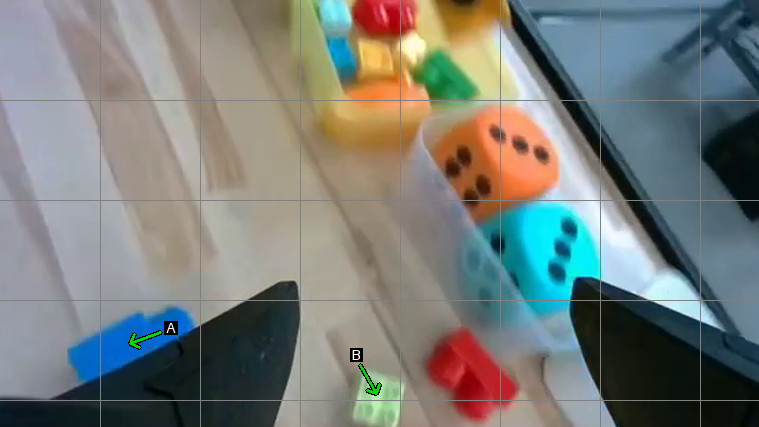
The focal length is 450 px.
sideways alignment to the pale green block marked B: 30 millimeters to the left.
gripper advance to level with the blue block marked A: 106 millimeters.
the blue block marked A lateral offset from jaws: 160 millimeters to the left.
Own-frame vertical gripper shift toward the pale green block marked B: Down.
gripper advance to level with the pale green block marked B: 143 millimeters.
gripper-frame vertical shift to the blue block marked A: 88 millimeters down.
